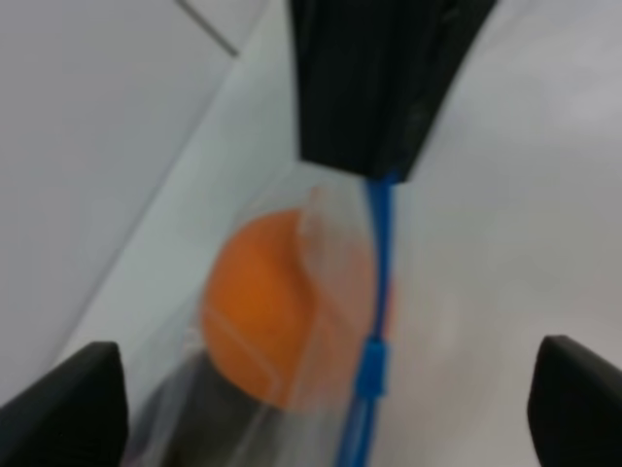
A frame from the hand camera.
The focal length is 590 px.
**Looking at this photo, what's the depth of the orange fruit @ (263, 311) in cm?**
I'd estimate 24.1 centimetres.

**Would lining up on the orange fruit @ (263, 311) mean heading right?**
no

